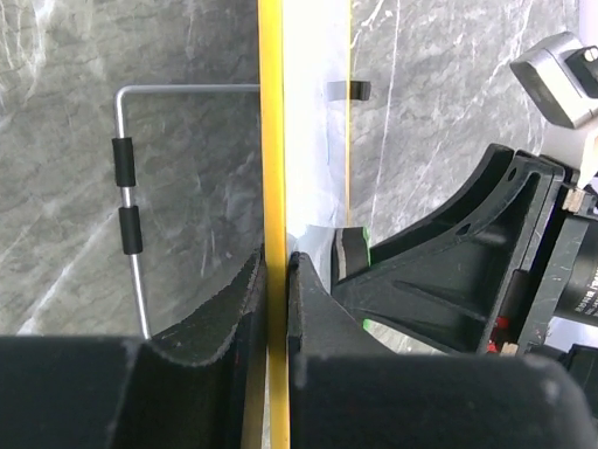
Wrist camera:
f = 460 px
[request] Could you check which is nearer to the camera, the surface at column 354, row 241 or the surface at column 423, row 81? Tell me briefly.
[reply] The surface at column 354, row 241, it seems.
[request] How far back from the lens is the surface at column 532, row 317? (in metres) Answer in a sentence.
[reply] It's 0.210 metres away.
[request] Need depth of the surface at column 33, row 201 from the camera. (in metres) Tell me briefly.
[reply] Roughly 0.224 metres from the viewpoint.
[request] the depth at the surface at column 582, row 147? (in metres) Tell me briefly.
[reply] Looks like 0.196 metres.
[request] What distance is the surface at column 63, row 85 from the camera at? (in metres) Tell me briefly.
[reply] Somewhere near 0.223 metres.
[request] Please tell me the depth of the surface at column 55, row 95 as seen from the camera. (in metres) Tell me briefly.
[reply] 0.222 metres from the camera.
